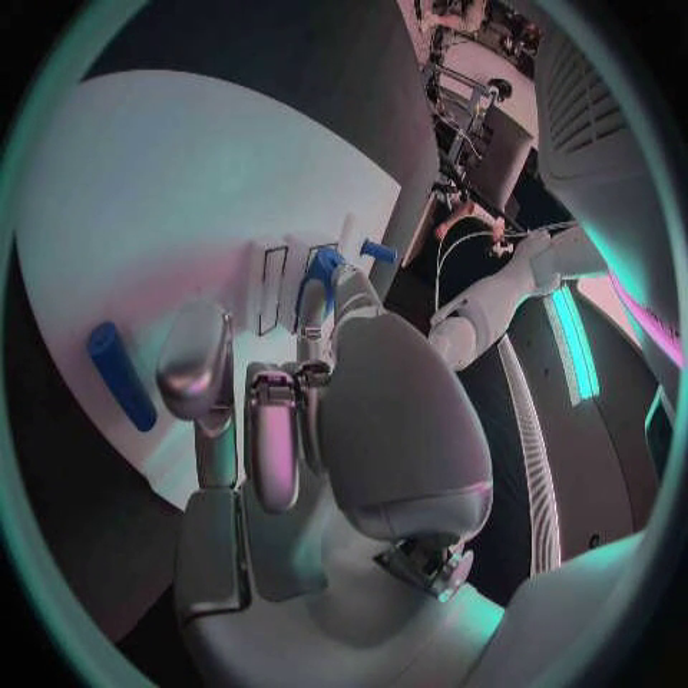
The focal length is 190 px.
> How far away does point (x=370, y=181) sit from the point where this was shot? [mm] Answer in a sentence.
From the viewpoint of this photo, point (x=370, y=181) is 186 millimetres away.
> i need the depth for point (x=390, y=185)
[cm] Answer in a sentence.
In camera coordinates, point (x=390, y=185) has a depth of 23.9 centimetres.
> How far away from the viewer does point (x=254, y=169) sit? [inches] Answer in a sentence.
Measured from the camera, point (x=254, y=169) is 3.2 inches away.
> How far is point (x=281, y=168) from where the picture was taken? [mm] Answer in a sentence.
Point (x=281, y=168) sits 93 millimetres from the camera.
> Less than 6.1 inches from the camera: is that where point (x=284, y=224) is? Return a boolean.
True
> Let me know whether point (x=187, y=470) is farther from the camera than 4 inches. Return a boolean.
True
